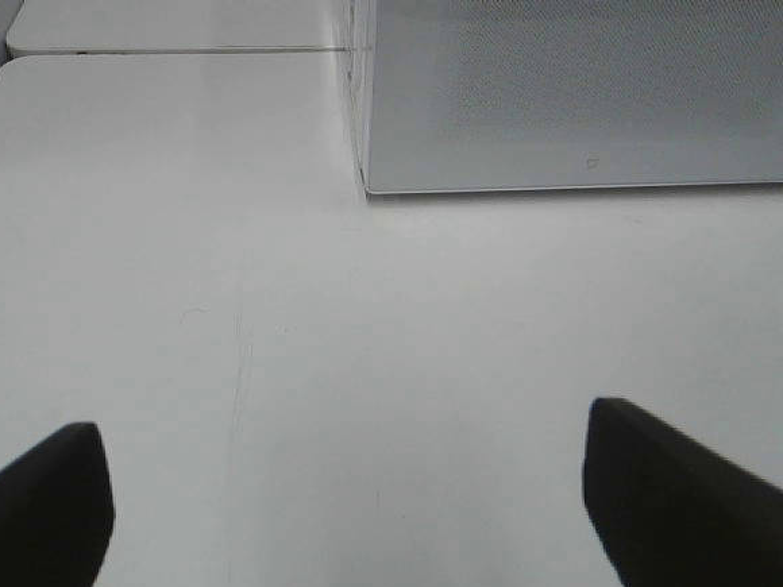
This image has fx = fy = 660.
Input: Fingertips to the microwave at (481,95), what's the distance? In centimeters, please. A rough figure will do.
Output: Something like 39 centimeters.
